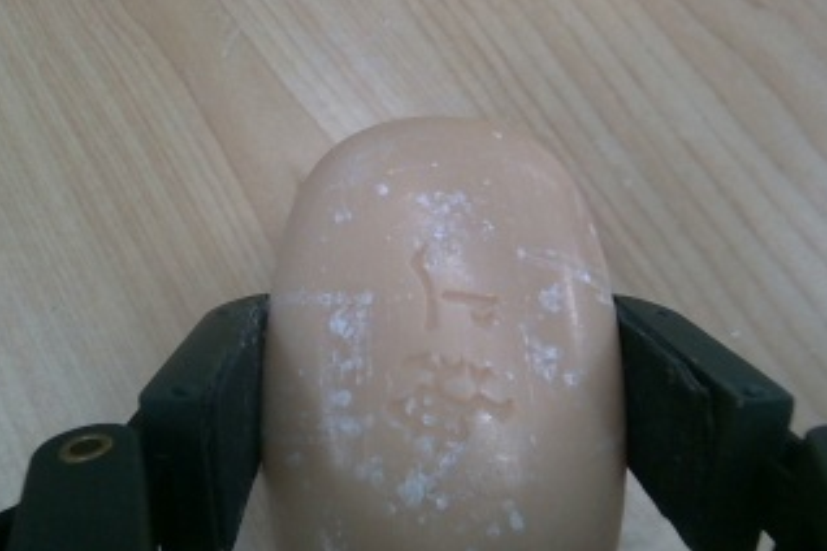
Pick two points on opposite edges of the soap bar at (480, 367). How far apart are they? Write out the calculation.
True size ≈ 4.8 cm
Endpoints: (266, 367), (617, 367)
Size in the image = 617 − 266 = 351 px
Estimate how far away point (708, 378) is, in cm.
6.8
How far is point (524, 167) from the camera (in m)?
0.08
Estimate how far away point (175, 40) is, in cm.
14.3
